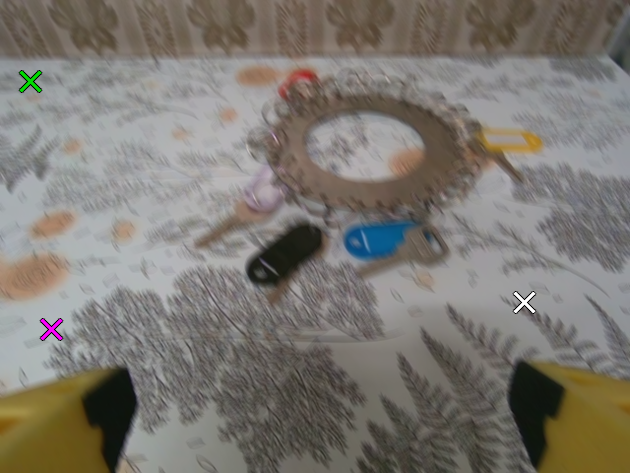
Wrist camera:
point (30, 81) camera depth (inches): 14
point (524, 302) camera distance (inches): 8
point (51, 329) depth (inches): 7
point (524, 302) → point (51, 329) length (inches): 9
